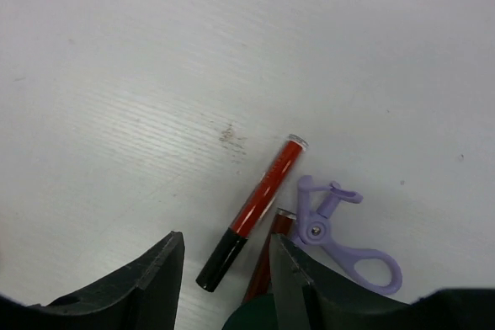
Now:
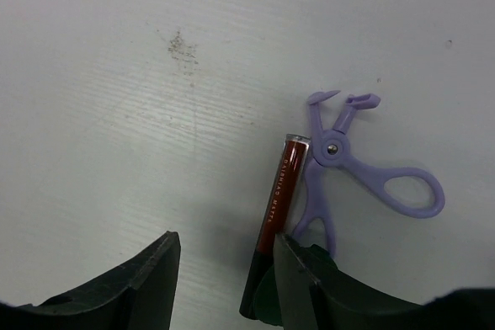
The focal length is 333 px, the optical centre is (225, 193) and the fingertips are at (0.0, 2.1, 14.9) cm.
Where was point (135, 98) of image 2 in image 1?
[184, 179]
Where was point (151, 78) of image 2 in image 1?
[201, 163]
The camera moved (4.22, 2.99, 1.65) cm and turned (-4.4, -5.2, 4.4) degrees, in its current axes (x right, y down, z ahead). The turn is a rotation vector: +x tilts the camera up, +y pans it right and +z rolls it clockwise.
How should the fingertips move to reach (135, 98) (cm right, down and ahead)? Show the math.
Same point in image 1: (184, 179)
Lens distortion: small
With the camera's turn undone = (184, 179) rotated by (4.4, 5.2, -4.4) degrees = (212, 155)
Disparity in x = 212 − 135 = 77 px
Pixels from centre = 212 − 225 = -13 px
Depth = (focal length × move right − pixels from centre × move ahead) / disparity = (333 × 4.22 − (-13) × 1.65) / 77 = (1405.26 − (-21.45)) / 77 = 1426.71 / 77 = 18.5 cm
Right of the camera = (x − centre x) × depth / focal length = (135 − 225) × 18.5 / 333 = -5.0 cm
Down from the camera = (y − centre y) × depth / focal length = (98 − 193) × 18.5 / 333 = -5.3 cm
Offset = (right, down, depth) − fingertips = (-5.0, -5.3, 18.5) − (0.0, 2.1, 14.9) = (-5.0, -7.4, 3.6) cm
If I closed now, would that point be between the fingertips? no
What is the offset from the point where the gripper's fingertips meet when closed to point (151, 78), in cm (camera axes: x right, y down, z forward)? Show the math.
Same point in image 1: (201, 163)
Lens distortion: small
With the camera's turn undone = (201, 163) rotated by (4.4, 5.2, -4.4) degrees = (228, 138)
Disparity in x = 228 − 151 = 77 px
Pixels from centre = 228 − 225 = 3 px
Depth = (focal length × move right − pixels from centre × move ahead) / disparity = (333 × 4.22 − 3 × 1.65) / 77 = (1405.26 − 4.95) / 77 = 1400.31 / 77 = 18.2 cm
Right of the camera = (x − centre x) × depth / focal length = (151 − 225) × 18.2 / 333 = -4.0 cm
Down from the camera = (y − centre y) × depth / focal length = (78 − 193) × 18.2 / 333 = -6.3 cm
Offset = (right, down, depth) − fingertips = (-4.0, -6.3, 18.2) − (0.0, 2.1, 14.9) = (-4.0, -8.4, 3.3) cm
If I closed now, would that point be between the fingertips? no
